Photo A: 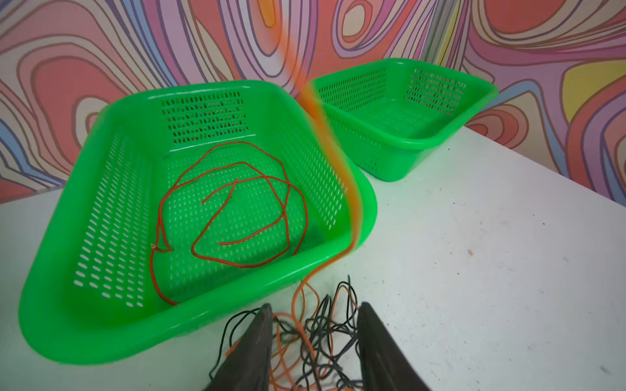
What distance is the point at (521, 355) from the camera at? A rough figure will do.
8 in
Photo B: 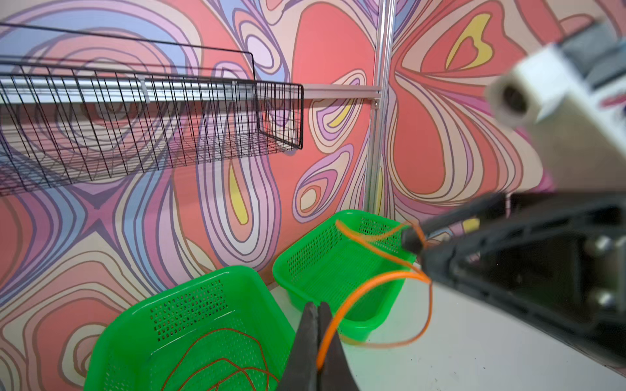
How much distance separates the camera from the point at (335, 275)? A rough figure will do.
24 in
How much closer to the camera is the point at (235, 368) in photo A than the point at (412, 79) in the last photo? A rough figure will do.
21 in
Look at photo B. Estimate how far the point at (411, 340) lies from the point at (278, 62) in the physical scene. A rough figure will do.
24 in
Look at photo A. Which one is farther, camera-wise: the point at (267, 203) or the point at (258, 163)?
the point at (258, 163)
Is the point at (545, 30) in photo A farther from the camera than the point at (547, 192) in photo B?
yes
